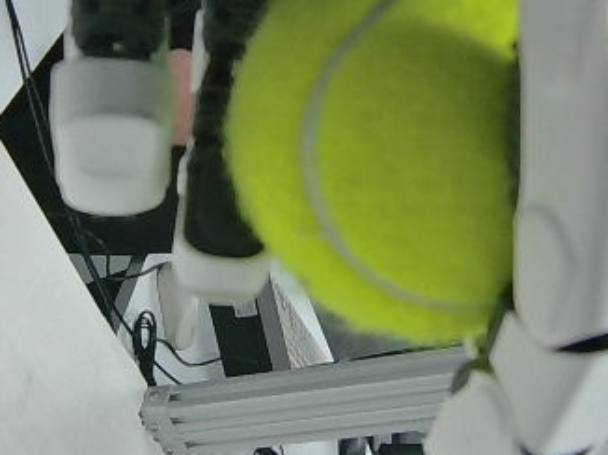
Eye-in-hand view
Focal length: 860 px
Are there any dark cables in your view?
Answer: Yes, there are
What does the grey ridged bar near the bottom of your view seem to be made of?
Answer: Metal, probably aluminium
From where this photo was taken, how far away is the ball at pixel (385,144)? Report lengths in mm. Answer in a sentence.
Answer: It's about 104 millimeters away.
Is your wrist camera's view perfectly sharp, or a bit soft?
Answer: A bit soft and blurry
